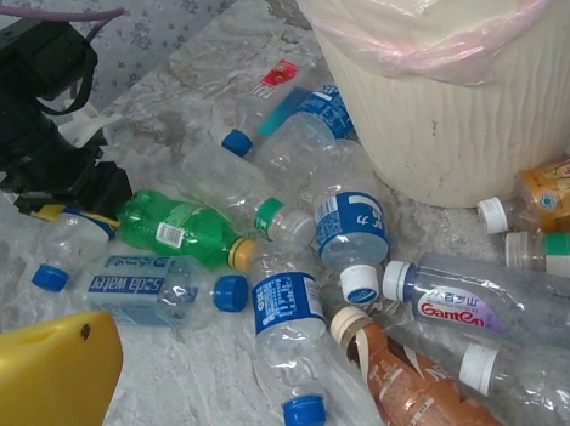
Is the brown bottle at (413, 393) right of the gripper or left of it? right
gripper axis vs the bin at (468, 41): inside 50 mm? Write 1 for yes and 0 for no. 0
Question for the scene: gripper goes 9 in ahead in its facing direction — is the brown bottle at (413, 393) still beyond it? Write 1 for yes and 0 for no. 0
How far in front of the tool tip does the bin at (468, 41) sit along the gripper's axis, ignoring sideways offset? 22.8 cm
